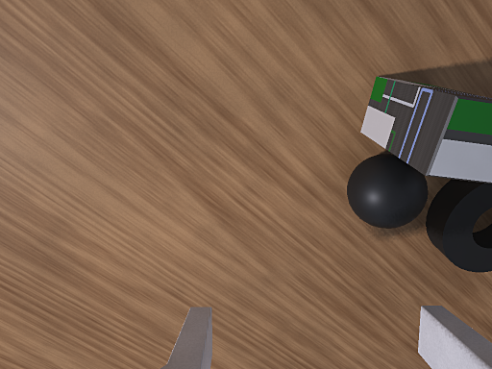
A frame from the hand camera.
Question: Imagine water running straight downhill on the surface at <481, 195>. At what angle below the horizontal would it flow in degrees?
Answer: 0

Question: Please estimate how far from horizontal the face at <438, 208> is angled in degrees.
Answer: 90

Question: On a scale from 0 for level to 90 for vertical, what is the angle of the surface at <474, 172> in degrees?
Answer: 0

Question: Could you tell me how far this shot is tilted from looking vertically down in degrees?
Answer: 24

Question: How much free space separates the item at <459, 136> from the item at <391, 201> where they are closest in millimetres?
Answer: 6

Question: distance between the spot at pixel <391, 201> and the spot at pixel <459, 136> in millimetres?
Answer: 52

